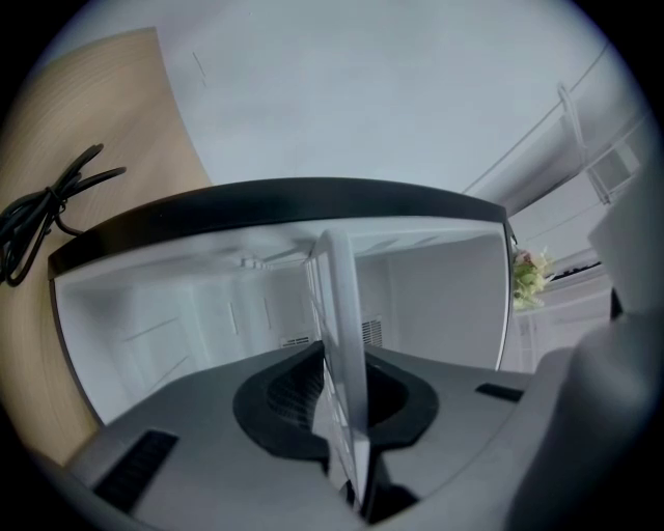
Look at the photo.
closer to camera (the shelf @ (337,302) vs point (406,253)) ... shelf @ (337,302)
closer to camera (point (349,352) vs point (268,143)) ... point (349,352)
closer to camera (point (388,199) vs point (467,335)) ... point (388,199)
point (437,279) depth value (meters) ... 0.198
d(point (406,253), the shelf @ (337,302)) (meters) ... 0.218
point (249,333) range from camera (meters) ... 0.224
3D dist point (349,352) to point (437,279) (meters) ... 0.198
